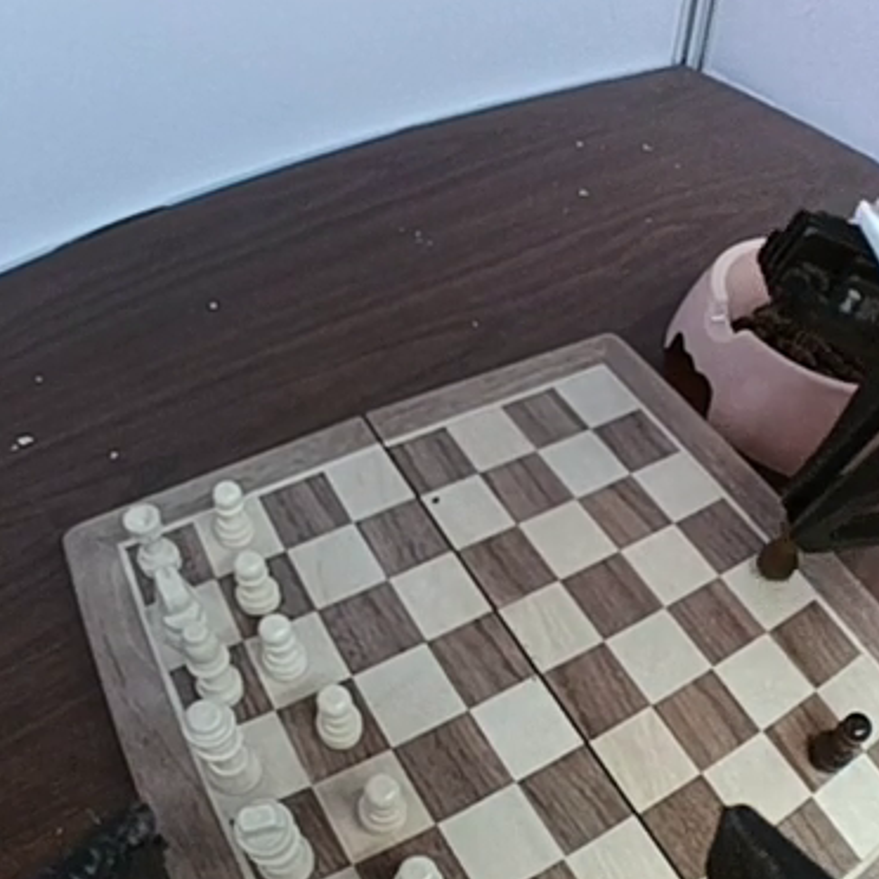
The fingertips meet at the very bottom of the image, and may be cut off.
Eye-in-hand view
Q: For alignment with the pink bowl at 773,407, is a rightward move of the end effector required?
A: yes
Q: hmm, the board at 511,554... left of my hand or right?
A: right
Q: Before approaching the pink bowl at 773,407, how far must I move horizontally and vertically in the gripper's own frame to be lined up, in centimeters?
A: right: 16.3 cm and down: 4.7 cm
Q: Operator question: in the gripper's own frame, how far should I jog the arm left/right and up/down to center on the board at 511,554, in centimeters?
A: right: 2.9 cm and down: 8.1 cm
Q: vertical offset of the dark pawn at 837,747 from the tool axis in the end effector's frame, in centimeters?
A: down: 10.7 cm
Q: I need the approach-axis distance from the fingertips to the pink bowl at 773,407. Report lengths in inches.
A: 10.8 in
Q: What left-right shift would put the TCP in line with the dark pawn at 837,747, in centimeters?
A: right: 13.9 cm
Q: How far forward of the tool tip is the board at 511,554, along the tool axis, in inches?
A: 7.9 in
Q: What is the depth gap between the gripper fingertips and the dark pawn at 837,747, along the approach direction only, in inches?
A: 4.4 in
